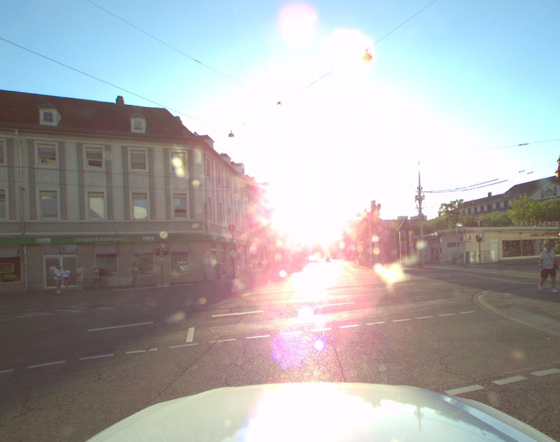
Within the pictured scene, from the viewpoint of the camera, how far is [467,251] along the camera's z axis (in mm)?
35200

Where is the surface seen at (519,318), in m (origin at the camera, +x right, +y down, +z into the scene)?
(5.51, 2.19, 7.02)

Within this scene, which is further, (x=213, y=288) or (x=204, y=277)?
(x=204, y=277)

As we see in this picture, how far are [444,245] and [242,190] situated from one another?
25.4 meters

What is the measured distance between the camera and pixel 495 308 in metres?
8.36

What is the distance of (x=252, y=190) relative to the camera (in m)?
46.7

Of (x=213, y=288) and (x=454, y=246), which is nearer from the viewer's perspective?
(x=213, y=288)

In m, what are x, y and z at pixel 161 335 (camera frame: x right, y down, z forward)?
(-2.45, 2.40, 7.07)

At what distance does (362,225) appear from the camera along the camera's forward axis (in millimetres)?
49913

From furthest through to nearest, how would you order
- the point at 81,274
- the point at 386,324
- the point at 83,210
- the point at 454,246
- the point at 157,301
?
the point at 454,246
the point at 83,210
the point at 81,274
the point at 157,301
the point at 386,324

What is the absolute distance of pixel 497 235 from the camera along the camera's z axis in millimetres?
36706

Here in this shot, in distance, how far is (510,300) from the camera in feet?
31.0

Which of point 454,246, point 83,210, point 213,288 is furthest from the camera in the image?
point 454,246

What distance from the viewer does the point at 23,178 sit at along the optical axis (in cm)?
2519

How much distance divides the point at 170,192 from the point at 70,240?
24.9 feet

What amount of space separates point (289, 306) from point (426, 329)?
4792 mm

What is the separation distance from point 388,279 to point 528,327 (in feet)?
40.8

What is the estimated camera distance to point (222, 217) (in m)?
33.3

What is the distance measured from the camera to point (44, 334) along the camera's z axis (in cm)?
837

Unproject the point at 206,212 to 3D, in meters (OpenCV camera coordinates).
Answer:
(-5.71, -0.56, 27.65)

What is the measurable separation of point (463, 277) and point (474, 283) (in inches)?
127

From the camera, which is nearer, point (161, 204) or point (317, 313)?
point (317, 313)

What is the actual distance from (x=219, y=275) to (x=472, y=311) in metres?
24.7
